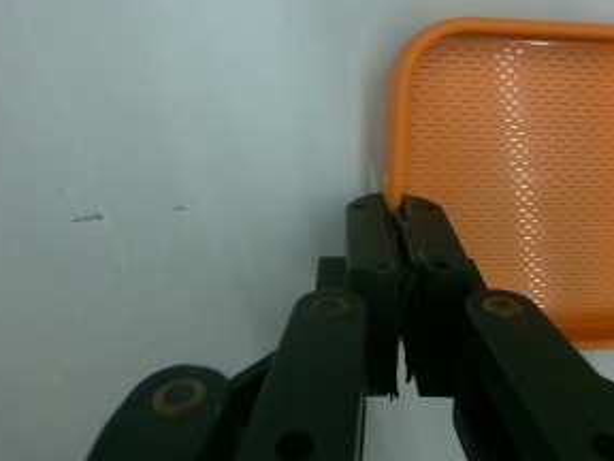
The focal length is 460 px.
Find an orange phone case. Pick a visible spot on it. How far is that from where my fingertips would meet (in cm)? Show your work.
Where the fingertips would meet: at (387, 239), depth: about 11.2 cm
Orange phone case: at (598, 141), depth: about 11.1 cm
Forward = object depth - fingertip depth = 11.1 - 11.2 = -0.1 cm
Right of the fingertips: about 5.1 cm
Down from the fingertips: about -2.4 cm
Distance = sqrt(forward^2 + right^2 + down^2) = sqrt((-0.1)^2 + 5.1^2 + (-2.4)^2) = 5.6 cm
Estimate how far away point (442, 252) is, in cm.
7.6
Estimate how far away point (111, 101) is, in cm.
9.8
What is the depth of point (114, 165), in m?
0.100
